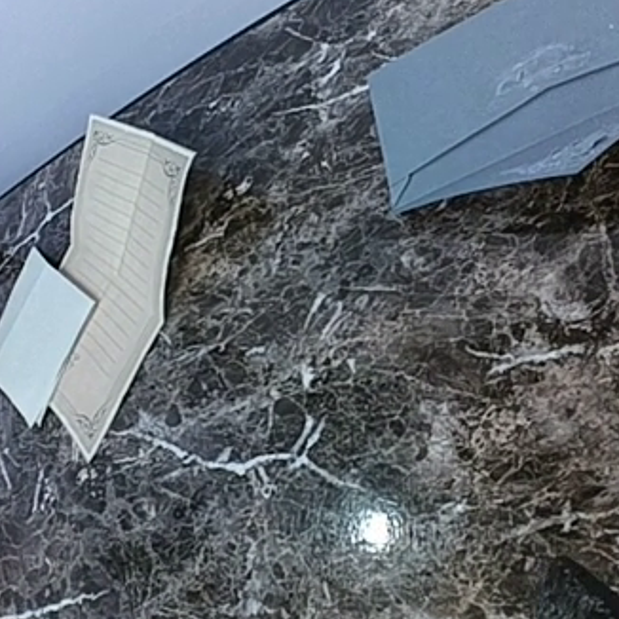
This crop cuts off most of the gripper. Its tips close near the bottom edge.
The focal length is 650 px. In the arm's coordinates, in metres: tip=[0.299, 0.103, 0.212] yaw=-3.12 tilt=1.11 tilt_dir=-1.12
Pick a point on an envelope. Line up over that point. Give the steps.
Envelope: at (536, 82)
Going straight down, the gripper lands at: (579, 576)
Offset right in the image ≈ 0.032 m (measured in the arm's xy plane; from this camera angle, the point appears left of the landing spot)
Offset up in the image ≈ 0.251 m
Image right, in the arm's axes = (cos(yaw), sin(yaw)) = (cos(-3.12), sin(-3.12)) = (-1.000, -0.022)
Image up, in the arm's axes = (-sin(yaw), cos(yaw)) = (0.022, -1.000)
Move = offset right · image right + offset up · image up = 0.032 · (-1.000, -0.022) + 0.251 · (0.022, -1.000) = (-0.026, -0.252) m
Goal = tip + move = (0.299, 0.103) + (-0.026, -0.252) = (0.273, -0.149) m
Distance to move = √((-0.026)² + (-0.252)²) = 0.253 m
Lined up before moving (within 0.02 m)? 0.253 ≥ 0.02, so no
